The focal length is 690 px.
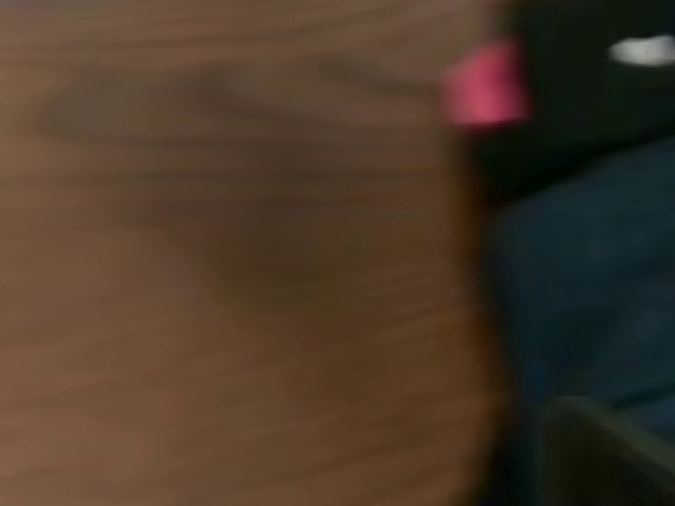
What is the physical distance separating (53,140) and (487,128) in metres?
0.234

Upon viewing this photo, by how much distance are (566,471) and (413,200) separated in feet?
0.944

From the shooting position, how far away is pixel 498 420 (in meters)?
0.345

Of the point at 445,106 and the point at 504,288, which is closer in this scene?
the point at 504,288

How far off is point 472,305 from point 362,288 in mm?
55

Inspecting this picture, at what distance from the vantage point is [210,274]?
0.340 meters

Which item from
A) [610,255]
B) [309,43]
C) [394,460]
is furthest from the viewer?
[309,43]

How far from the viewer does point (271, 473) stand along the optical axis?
12.32 inches

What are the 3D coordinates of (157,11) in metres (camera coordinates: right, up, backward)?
(-0.106, 0.144, -0.388)

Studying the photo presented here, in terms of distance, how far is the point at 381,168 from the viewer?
382 mm

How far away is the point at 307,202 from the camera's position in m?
0.365

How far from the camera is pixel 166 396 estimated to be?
0.314 meters

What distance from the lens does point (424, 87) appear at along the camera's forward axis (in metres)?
0.406

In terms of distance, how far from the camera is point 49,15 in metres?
0.372

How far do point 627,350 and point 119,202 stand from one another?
9.78 inches

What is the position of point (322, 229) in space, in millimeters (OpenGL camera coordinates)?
(-9, 12, -362)

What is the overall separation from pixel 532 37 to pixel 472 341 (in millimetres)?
171

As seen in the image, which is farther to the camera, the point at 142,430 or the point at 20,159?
the point at 20,159

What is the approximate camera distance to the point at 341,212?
0.368 metres

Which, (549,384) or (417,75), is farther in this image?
(417,75)

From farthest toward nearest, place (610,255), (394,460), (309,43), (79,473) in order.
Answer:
(309,43)
(610,255)
(394,460)
(79,473)

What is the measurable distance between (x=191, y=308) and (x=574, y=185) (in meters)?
0.197

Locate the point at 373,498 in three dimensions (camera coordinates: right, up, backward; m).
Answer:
(0.014, -0.107, -0.320)
